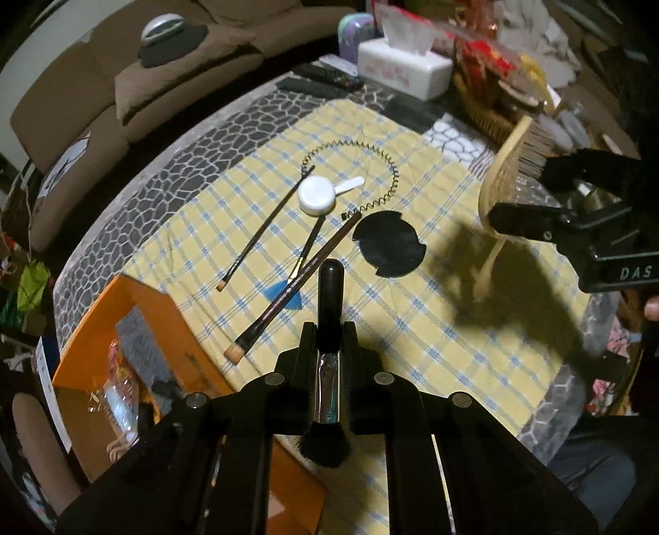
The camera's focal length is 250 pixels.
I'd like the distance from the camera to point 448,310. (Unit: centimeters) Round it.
The depth is 25 centimetres.

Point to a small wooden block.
This photo doesn't show any small wooden block.

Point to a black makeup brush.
330,370

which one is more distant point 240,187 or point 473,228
Point 240,187, I'd say.

